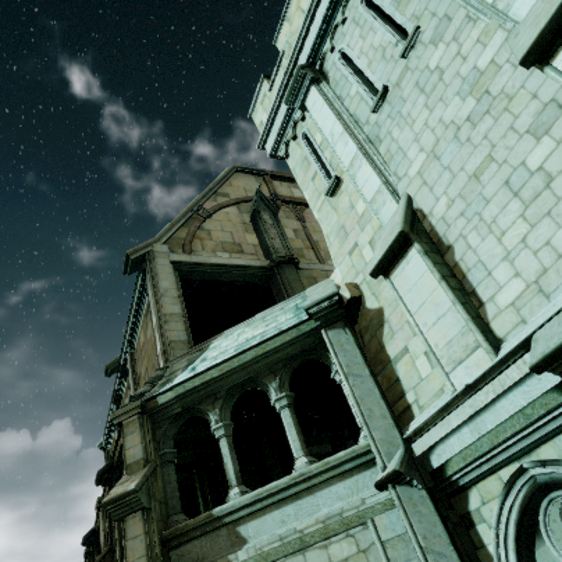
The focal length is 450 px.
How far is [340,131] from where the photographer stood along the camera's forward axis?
9.41 meters

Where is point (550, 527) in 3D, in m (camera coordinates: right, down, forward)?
(3.30, 3.02, 5.26)

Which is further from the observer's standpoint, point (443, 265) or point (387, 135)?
point (387, 135)

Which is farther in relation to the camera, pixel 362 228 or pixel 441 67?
pixel 362 228

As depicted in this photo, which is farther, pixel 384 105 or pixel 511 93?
pixel 384 105

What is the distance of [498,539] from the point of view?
5.59 m

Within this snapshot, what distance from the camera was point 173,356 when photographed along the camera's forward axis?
11.3 meters

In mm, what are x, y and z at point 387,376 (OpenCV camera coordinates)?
(1852, 1662, 7633)

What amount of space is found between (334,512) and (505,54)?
7083 millimetres

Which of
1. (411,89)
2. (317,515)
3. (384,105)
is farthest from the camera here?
(384,105)

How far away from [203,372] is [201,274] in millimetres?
5616

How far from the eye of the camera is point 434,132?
7259mm

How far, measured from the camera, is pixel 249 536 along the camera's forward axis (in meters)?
7.32

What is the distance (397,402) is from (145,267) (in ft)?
30.1

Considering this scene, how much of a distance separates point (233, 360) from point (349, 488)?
3319 millimetres

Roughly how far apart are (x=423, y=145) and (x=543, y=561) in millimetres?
6147

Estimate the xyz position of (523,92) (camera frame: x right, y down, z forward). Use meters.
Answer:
(3.12, -2.41, 5.81)

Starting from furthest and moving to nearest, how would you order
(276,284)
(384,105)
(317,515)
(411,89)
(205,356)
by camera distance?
(276,284)
(205,356)
(384,105)
(411,89)
(317,515)

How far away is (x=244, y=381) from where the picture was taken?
9077mm

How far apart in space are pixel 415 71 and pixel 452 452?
20.6ft

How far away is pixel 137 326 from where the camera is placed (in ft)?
50.5

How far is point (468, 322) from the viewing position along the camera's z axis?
5733mm

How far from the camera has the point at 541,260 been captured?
17.3 feet
